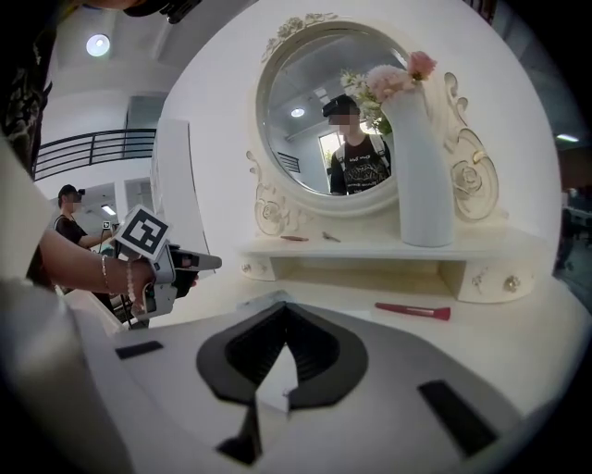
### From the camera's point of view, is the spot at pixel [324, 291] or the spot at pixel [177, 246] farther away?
The spot at pixel [324, 291].

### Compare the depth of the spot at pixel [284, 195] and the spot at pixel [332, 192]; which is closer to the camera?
The spot at pixel [332, 192].

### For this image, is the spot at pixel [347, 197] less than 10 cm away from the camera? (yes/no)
No.

